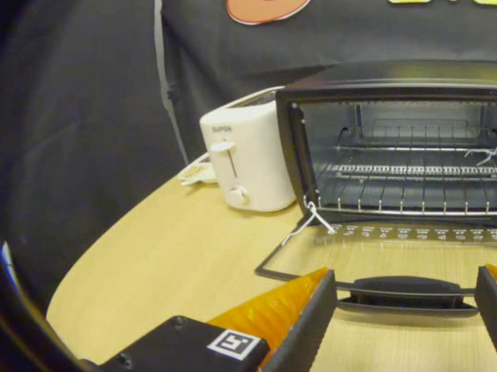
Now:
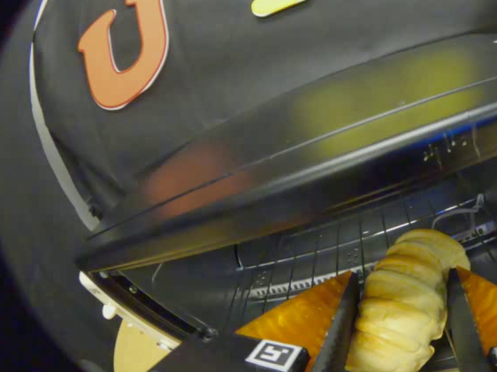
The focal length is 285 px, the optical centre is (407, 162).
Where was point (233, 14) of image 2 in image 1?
out of view
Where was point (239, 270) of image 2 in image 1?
[336, 149]
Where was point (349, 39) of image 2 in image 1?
[448, 41]
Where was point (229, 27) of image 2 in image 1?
[365, 0]
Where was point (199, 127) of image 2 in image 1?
[312, 63]
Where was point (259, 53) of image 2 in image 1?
[381, 28]
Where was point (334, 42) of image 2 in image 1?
[437, 40]
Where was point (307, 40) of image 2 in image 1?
[419, 31]
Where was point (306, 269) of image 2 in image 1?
[382, 163]
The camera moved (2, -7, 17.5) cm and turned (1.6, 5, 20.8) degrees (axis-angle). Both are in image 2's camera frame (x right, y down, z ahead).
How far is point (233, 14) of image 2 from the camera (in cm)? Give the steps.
Match in image 1: out of view, so can't triangulate
Depth by eye ≈ 34.7 cm
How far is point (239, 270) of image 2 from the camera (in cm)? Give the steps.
Match in image 1: (336, 149)
Lens distortion: too large to triangulate
Depth by eye ≈ 20.7 cm
